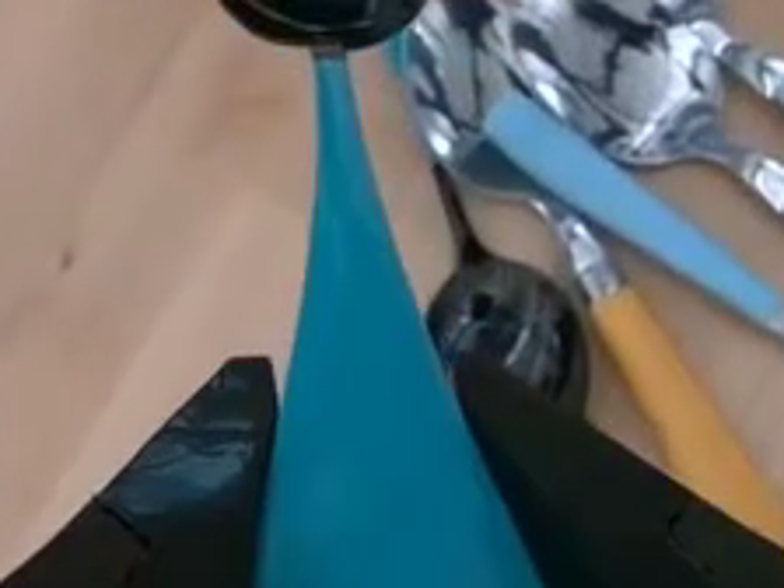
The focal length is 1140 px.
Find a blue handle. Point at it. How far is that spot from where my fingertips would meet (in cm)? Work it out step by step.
Where the fingertips would meet: at (334, 418), depth ≈ 11.0 cm
Blue handle: at (526, 134), depth ≈ 30.3 cm
Forward = object depth − fingertip depth = 30.3 − 11.0 = 19.3 cm
Right of the fingertips ≈ 6.9 cm
Down from the fingertips ≈ -4.2 cm
Distance = √(forward² + right² + down²) = √(19.3² + 6.9² + (-4.2)²) = 20.9 cm
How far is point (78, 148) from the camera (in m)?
0.376
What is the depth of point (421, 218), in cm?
32.1
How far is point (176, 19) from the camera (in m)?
0.377
